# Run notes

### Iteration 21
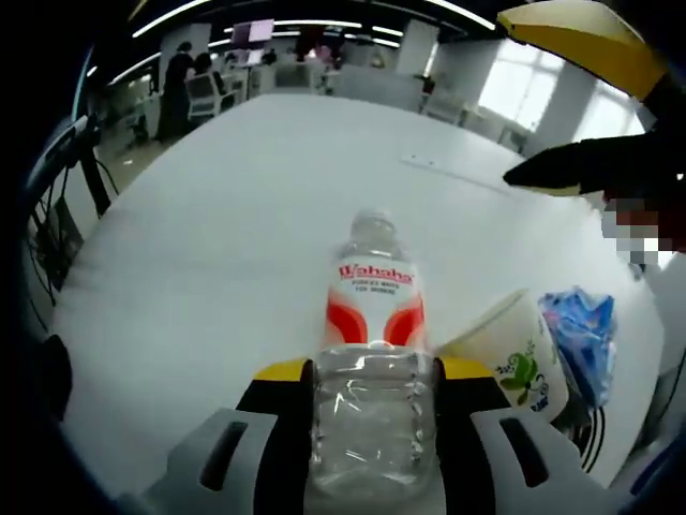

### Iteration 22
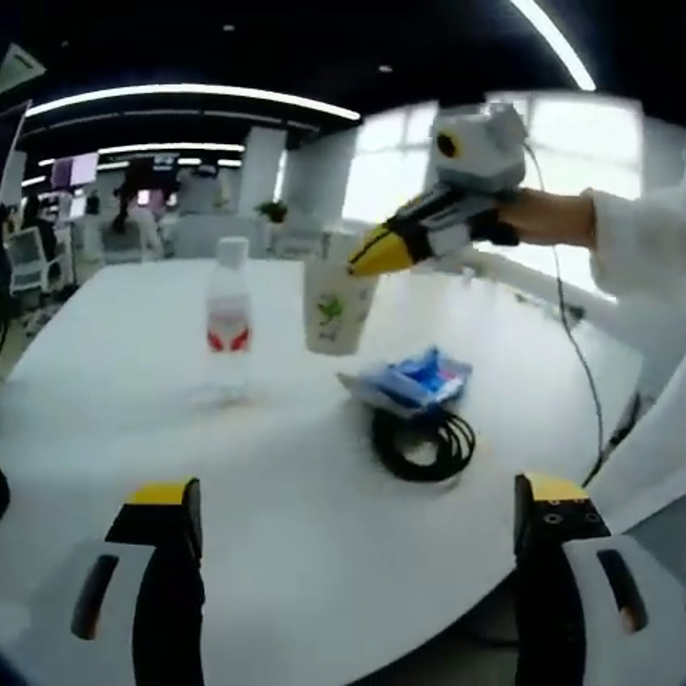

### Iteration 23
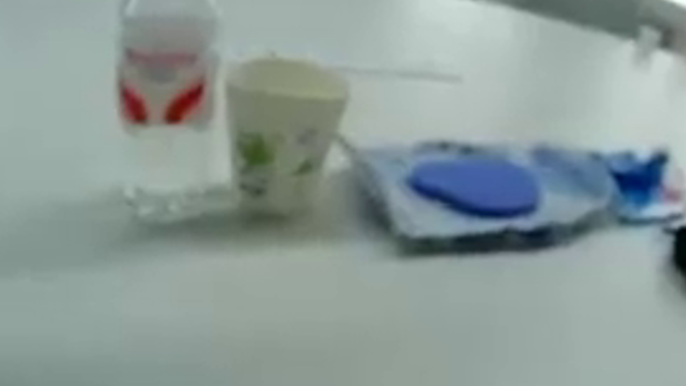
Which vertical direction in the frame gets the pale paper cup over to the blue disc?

down

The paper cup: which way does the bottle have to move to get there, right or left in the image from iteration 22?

right

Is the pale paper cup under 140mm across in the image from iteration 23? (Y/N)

Y

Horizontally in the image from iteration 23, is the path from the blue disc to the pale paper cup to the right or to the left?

left

